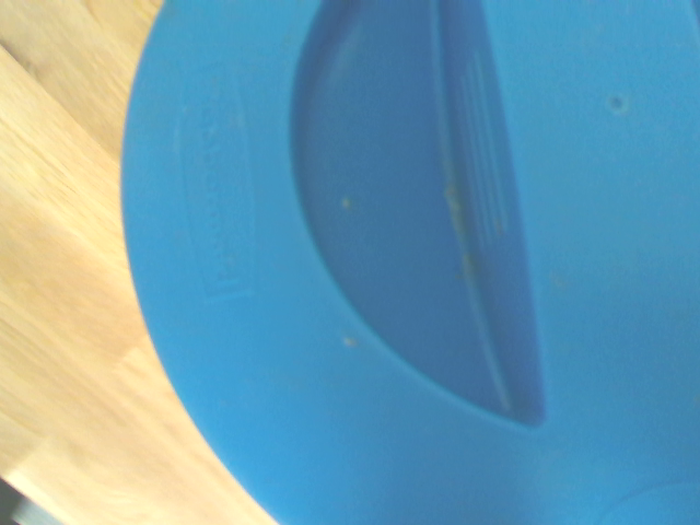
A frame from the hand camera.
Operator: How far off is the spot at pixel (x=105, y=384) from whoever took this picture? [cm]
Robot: That's 44.5 centimeters.
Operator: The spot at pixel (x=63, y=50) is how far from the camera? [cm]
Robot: Close to 40.4 centimeters.
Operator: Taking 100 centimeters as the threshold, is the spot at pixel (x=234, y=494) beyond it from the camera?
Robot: no
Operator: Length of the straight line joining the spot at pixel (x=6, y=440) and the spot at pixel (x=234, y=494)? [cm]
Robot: About 15.6 centimeters apart.
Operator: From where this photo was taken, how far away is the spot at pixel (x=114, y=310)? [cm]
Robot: The camera is 43.7 centimeters from the spot at pixel (x=114, y=310).
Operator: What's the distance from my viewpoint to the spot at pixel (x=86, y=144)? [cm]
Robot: Depth: 41.7 centimeters.
